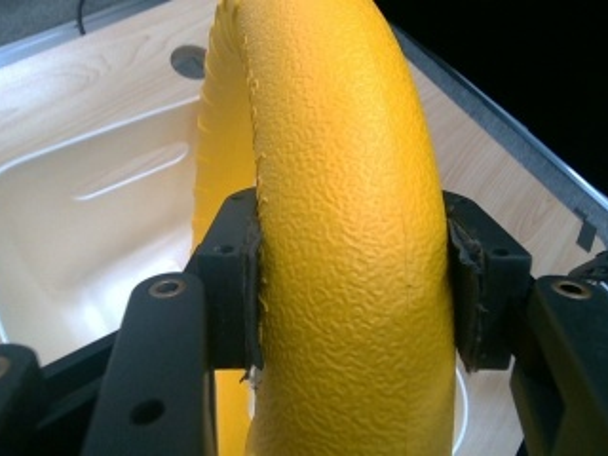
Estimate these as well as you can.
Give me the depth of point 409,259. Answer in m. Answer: about 0.078 metres
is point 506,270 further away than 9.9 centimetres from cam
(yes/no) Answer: no
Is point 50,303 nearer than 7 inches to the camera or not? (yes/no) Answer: no
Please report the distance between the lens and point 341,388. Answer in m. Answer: about 0.074 metres
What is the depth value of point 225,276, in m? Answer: about 0.077 metres
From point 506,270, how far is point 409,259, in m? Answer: about 0.018 metres
